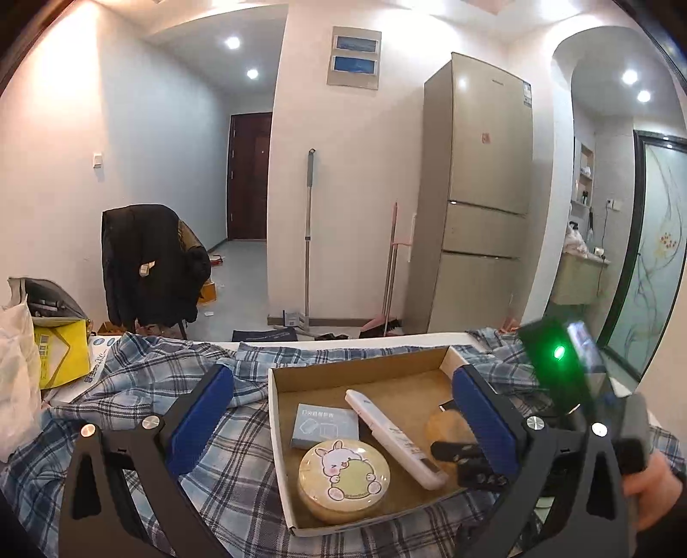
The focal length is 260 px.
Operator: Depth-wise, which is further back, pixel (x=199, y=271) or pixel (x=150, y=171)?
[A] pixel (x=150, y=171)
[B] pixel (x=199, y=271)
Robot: [A] pixel (x=150, y=171)
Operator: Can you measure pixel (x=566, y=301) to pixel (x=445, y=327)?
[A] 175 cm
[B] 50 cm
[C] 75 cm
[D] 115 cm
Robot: [D] 115 cm
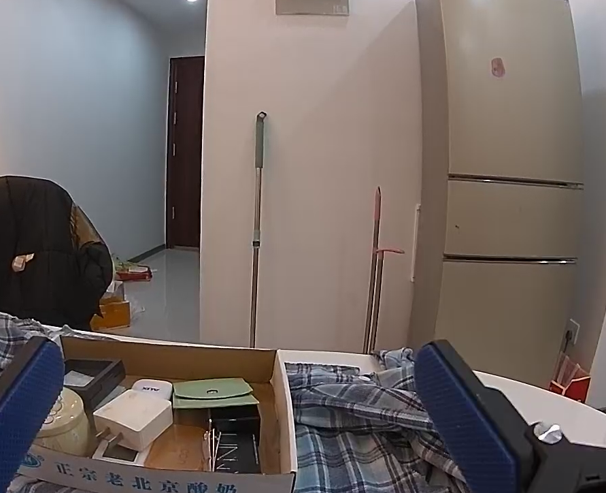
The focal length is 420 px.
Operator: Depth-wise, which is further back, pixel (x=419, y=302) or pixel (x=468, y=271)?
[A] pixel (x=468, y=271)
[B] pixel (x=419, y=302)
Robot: [B] pixel (x=419, y=302)
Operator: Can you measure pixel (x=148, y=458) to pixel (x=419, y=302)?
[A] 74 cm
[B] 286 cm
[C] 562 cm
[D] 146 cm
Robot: [D] 146 cm
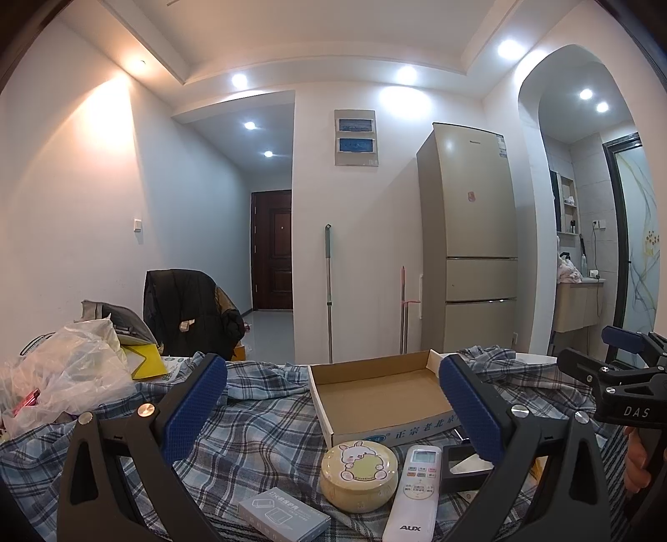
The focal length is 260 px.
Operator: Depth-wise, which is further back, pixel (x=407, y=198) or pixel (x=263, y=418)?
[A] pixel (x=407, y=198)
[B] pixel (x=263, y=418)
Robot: [A] pixel (x=407, y=198)
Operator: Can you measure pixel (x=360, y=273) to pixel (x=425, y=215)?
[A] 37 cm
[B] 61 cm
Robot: [B] 61 cm
